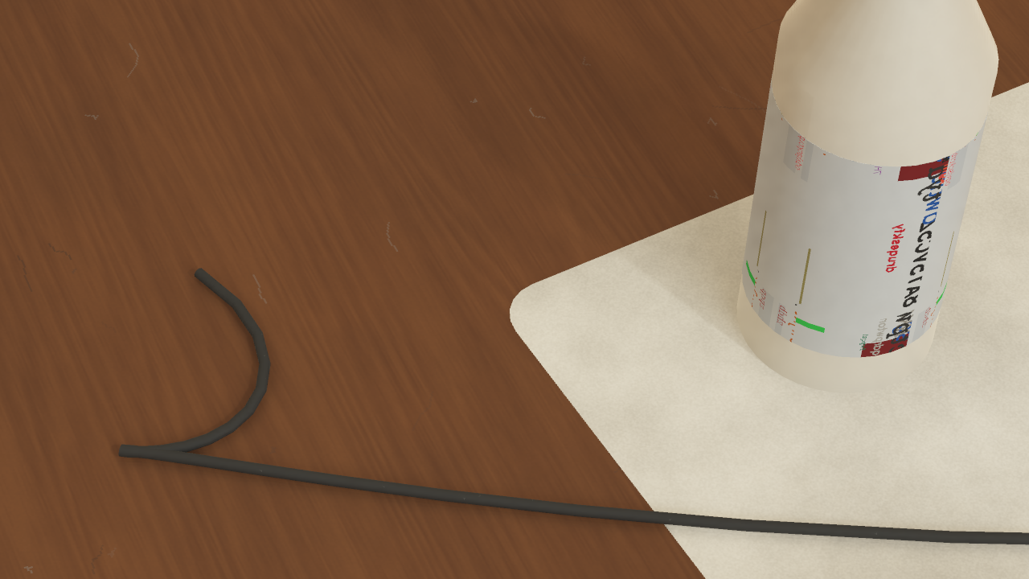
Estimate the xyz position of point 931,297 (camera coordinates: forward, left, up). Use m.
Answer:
(0.693, -0.112, -0.002)

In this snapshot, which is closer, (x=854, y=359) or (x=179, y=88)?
(x=854, y=359)

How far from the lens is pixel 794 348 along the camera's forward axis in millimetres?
702

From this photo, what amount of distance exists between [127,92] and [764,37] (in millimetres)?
199

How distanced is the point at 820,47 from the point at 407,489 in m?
0.158

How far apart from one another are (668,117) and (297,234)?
122 millimetres

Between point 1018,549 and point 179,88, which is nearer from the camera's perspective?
point 1018,549

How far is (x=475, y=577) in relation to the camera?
66.2cm

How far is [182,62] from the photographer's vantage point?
0.789 metres

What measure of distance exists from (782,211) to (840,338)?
0.140 ft

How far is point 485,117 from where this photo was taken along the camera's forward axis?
30.63 inches

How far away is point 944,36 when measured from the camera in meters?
0.629

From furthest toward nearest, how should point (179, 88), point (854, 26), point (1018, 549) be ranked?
point (179, 88) → point (1018, 549) → point (854, 26)

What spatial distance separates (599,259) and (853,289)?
0.295 feet

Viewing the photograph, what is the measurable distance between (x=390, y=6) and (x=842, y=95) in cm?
21.6

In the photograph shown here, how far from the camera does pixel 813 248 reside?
673mm

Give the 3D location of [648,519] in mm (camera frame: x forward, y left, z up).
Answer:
(674, -35, -60)

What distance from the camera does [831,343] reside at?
0.695 m

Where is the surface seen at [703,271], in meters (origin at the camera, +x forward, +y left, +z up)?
(0.738, -0.054, 0.005)

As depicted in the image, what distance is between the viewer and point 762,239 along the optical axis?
0.689 metres

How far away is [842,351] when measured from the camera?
2.285ft

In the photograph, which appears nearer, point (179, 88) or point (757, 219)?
point (757, 219)

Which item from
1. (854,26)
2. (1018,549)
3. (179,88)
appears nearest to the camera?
(854,26)
